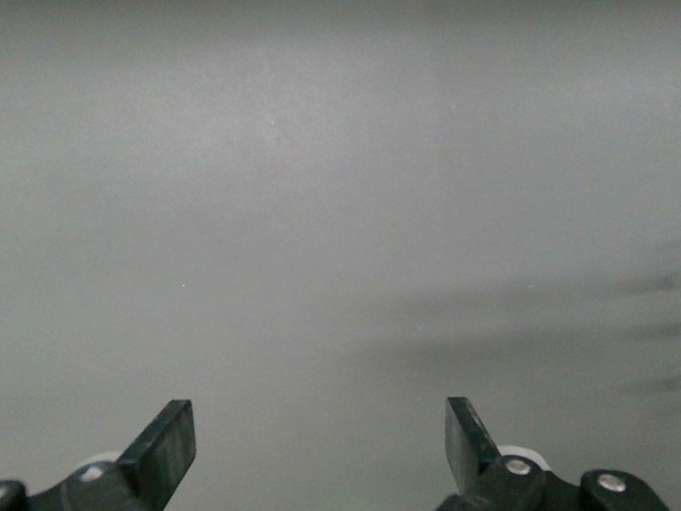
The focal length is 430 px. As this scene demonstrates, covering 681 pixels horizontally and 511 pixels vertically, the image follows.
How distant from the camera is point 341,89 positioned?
0.549m

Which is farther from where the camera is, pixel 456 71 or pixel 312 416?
pixel 312 416

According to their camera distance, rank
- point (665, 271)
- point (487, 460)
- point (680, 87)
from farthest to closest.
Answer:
point (665, 271), point (680, 87), point (487, 460)

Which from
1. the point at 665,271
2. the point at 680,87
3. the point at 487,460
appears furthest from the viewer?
the point at 665,271

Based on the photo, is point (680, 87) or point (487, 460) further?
point (680, 87)

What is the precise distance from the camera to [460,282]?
57.9cm

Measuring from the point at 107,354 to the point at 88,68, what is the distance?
38.4 cm

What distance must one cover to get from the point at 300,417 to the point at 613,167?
54.0 cm

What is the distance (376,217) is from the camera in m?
0.571

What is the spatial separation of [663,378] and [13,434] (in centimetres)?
94.0

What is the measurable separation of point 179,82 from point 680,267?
701 millimetres

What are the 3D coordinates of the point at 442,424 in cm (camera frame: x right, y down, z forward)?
(14.6, 24.2, 61.0)

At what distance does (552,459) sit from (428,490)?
18.5cm

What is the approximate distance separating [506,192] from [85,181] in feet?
1.823

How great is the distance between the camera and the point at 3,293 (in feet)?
1.994

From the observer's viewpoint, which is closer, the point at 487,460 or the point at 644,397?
the point at 487,460

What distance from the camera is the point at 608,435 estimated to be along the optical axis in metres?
0.602

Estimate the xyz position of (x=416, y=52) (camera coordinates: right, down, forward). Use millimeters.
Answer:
(95, -252, 539)

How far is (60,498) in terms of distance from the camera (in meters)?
0.100

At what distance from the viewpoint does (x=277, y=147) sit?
0.563 meters

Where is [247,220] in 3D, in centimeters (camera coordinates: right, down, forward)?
(-12.4, -4.6, 57.8)

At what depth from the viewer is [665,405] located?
1.943 ft

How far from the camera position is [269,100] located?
0.555 m
